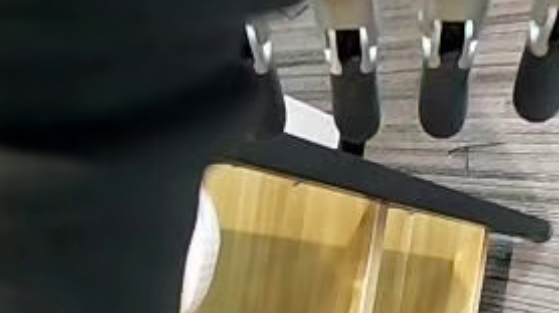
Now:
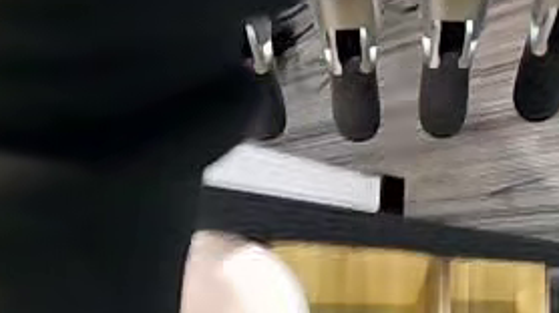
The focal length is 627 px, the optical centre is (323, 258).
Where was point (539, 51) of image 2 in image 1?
on the gripper
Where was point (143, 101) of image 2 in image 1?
on the gripper
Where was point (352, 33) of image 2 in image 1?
on the gripper
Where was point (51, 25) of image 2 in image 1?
on the gripper
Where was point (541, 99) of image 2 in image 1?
on the gripper
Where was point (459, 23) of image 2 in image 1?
on the gripper
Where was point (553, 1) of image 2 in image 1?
on the gripper
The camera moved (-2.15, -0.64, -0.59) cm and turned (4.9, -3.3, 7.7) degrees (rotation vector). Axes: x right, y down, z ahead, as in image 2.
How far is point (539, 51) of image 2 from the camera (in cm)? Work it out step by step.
Same point in image 1: it moves with the camera, so can't triangulate
Depth by eye ≈ 15.8 cm
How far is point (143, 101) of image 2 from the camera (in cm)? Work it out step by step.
Same point in image 1: it moves with the camera, so can't triangulate
Depth by eye ≈ 4.9 cm
